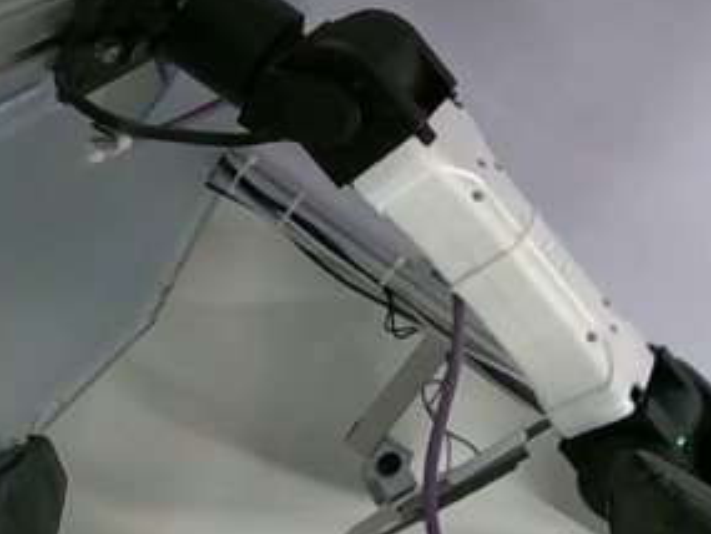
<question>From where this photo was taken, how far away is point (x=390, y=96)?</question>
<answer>About 19.3in.</answer>
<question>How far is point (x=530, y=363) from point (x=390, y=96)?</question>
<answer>About 6.6in, straight-line.</answer>
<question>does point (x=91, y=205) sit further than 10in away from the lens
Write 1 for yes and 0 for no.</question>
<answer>1</answer>
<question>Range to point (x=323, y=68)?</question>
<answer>Looks like 19.7in.</answer>
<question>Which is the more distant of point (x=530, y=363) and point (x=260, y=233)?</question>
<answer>Point (x=260, y=233) lies farther out.</answer>
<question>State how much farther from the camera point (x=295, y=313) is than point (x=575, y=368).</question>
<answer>22.4in.</answer>
